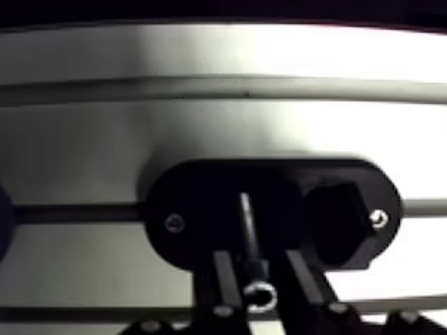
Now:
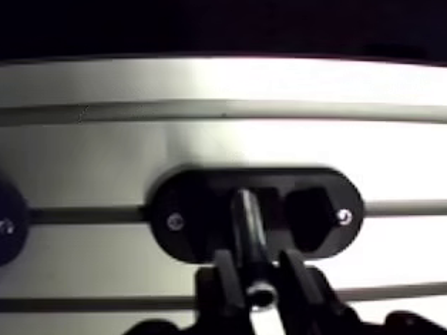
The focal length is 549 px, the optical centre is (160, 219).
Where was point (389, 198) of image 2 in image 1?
[432, 196]
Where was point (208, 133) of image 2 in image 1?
[218, 116]
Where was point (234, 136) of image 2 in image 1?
[250, 120]
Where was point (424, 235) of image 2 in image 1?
out of view
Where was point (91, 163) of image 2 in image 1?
[82, 152]
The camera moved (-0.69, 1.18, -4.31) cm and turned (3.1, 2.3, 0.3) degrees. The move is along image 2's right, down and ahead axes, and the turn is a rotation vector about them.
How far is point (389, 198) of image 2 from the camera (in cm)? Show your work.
Same point in image 1: (432, 196)
Lens distortion: too large to triangulate
Depth by eye ≈ 26.2 cm
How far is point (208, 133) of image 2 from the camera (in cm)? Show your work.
Same point in image 1: (218, 116)
Lens distortion: small
Without the rotation = (218, 116) rotated by (-3.1, -2.3, -0.3) degrees = (195, 147)
Parallax in y = 147 - 133 = 14 px
Pixels from centre = 147 - 219 = -72 px
Depth = (focal length * move down - pixels from centre * move ahead) / parallax = (549 * 1.18 - (-72) * (-4.31)) / 14 = (647.82 - 310.32) / 14 = 337.5 / 14 = 24.1 cm
